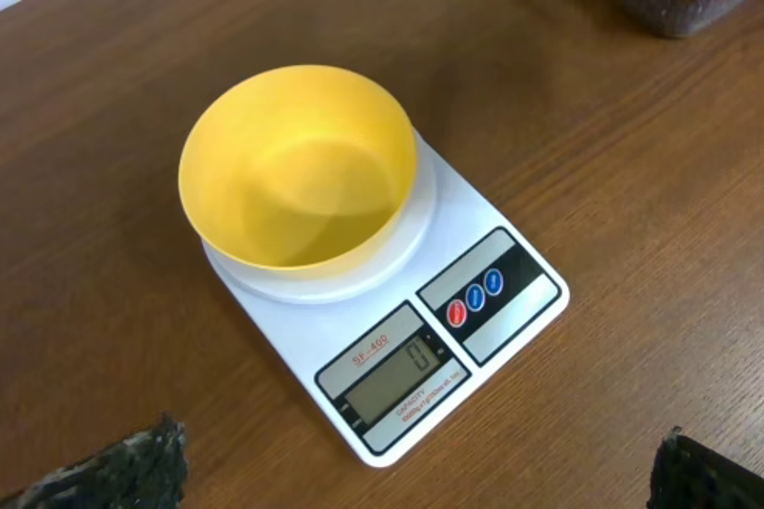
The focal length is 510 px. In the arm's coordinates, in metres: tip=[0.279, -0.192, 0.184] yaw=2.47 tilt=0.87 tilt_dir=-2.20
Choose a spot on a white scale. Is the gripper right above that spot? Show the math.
White scale: at (392, 335)
Where the gripper would land: (437, 484)
Offset right in the image ~ -0.026 m
Offset up in the image ~ 0.076 m
Image right, in the arm's axes = (cos(yaw), sin(yaw)) = (cos(2.47), sin(2.47)) = (-0.783, 0.622)
Image up, in the arm's axes = (-sin(yaw), cos(yaw)) = (-0.622, -0.783)
Move = offset right * image right + offset up * image up = -0.026 * (-0.783, 0.622) + 0.076 * (-0.622, -0.783) = (-0.027, -0.076) m
New position = tip + move = (0.279, -0.192) + (-0.027, -0.076) = (0.252, -0.268) m
Distance to move = sqrt((-0.027)**2 + (-0.076)**2) = 0.081 m
Lined up (within 0.02 m)? 0.081 >= 0.02, so no
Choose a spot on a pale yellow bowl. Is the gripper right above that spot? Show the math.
Pale yellow bowl: at (295, 176)
Where the gripper would land: (437, 484)
Offset right in the image ~ -0.084 m
Offset up in the image ~ 0.167 m
Image right, in the arm's axes = (cos(yaw), sin(yaw)) = (cos(2.47), sin(2.47)) = (-0.783, 0.622)
Image up, in the arm's axes = (-sin(yaw), cos(yaw)) = (-0.622, -0.783)
Move = offset right * image right + offset up * image up = -0.084 * (-0.783, 0.622) + 0.167 * (-0.622, -0.783) = (-0.038, -0.183) m
New position = tip + move = (0.279, -0.192) + (-0.038, -0.183) = (0.241, -0.375) m
Distance to move = sqrt((-0.038)**2 + (-0.183)**2) = 0.187 m
Lined up (within 0.02 m)? 0.187 >= 0.02, so no
